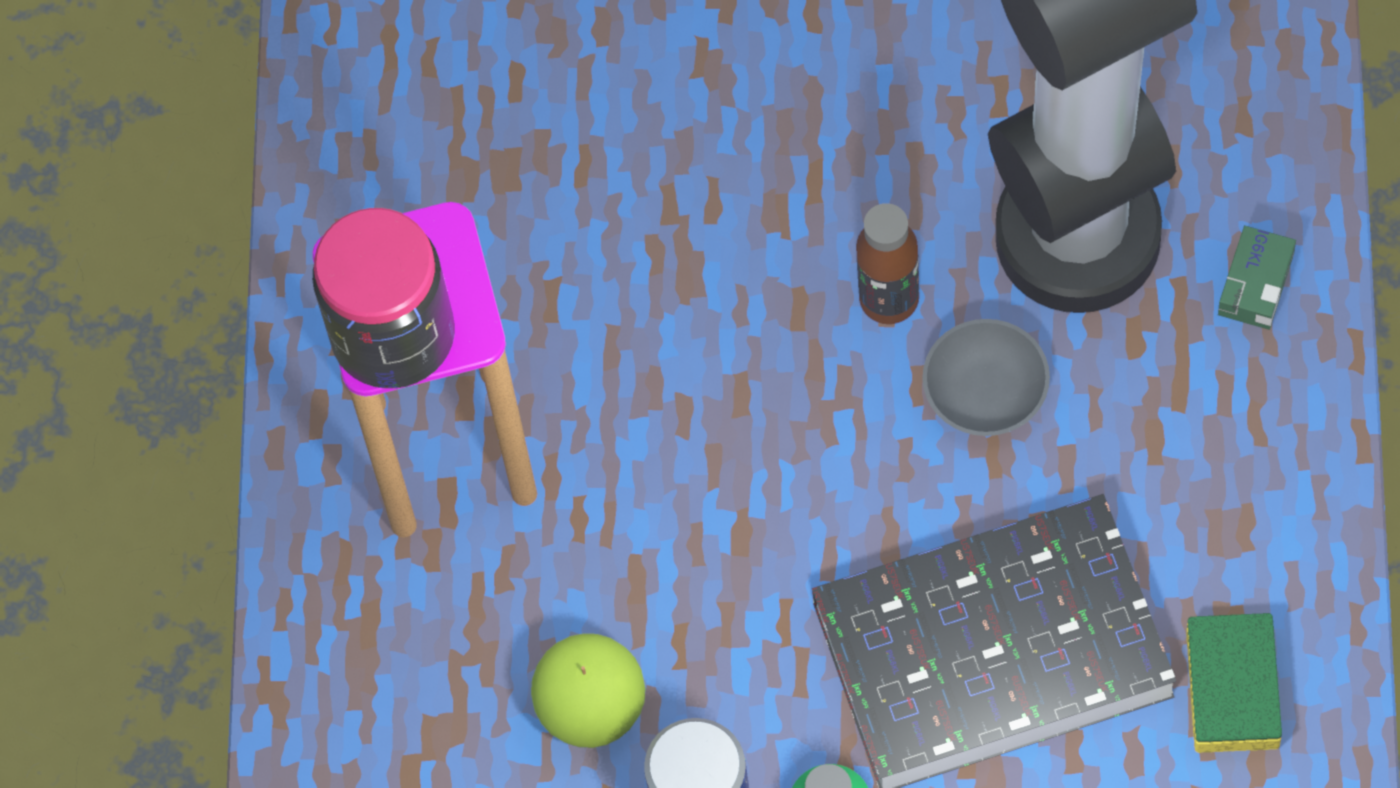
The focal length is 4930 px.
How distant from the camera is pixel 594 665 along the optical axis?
329.1cm

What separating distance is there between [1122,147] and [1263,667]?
1.189 ft

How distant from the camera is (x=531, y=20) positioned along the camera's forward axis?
3.559 meters

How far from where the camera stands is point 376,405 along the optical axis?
3.200 metres

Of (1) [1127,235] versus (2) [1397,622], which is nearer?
(1) [1127,235]

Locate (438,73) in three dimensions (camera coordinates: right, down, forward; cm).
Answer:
(-18.8, -23.0, 354.7)

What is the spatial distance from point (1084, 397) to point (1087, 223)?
0.476 feet

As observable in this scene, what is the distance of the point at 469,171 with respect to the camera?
3515 millimetres

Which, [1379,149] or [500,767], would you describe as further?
[1379,149]

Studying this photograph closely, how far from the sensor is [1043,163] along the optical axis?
3290 millimetres

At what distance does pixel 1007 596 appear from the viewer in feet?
10.937

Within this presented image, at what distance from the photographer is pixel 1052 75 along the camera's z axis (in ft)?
10.192

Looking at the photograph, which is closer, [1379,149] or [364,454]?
[364,454]

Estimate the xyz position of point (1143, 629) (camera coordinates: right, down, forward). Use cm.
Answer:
(29.9, 15.9, 331.9)

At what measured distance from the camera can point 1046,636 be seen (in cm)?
332.1

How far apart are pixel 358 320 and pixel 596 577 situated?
0.391m

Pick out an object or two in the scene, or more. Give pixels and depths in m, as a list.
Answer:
- bowl (986, 377): 3.428 m
- box (1256, 277): 3.424 m

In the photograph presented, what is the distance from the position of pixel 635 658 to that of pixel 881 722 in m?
0.171
